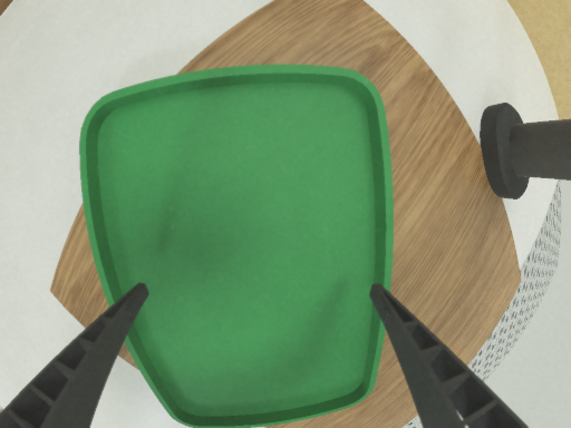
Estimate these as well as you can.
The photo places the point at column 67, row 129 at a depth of 8.3cm.
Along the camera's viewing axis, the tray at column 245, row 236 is 10.6cm out.
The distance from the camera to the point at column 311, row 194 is 10.9cm.
